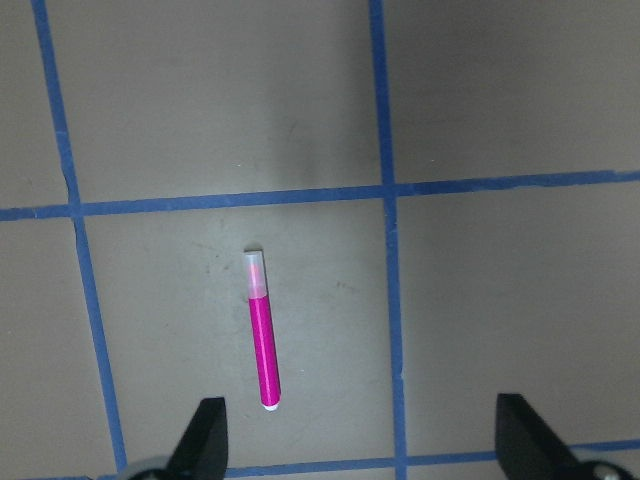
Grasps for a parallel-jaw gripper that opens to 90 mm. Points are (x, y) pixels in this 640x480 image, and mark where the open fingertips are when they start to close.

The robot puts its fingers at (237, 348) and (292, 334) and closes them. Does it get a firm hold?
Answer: Yes

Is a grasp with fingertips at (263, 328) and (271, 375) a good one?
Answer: No

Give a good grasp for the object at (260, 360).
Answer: [[243, 349], [288, 345]]

